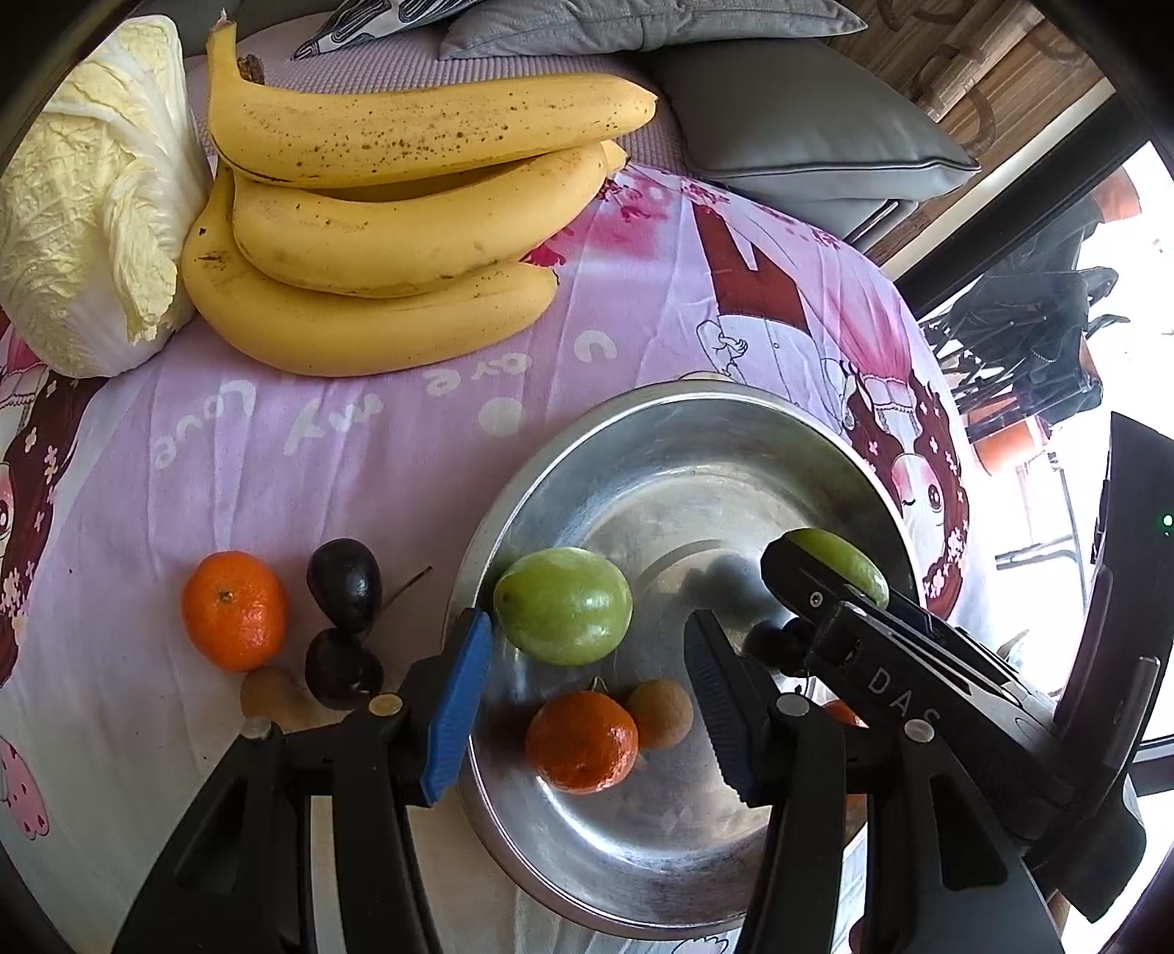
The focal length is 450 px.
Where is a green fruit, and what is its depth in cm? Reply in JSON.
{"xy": [564, 601], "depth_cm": 12.4}
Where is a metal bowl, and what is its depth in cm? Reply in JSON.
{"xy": [679, 478], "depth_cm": 19.8}
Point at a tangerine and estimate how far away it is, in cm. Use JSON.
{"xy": [234, 601], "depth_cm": 10.7}
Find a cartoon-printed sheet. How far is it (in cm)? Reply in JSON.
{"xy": [218, 461], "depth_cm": 13.6}
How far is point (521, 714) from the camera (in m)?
0.147
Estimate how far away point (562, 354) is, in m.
0.200
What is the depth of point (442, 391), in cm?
17.8
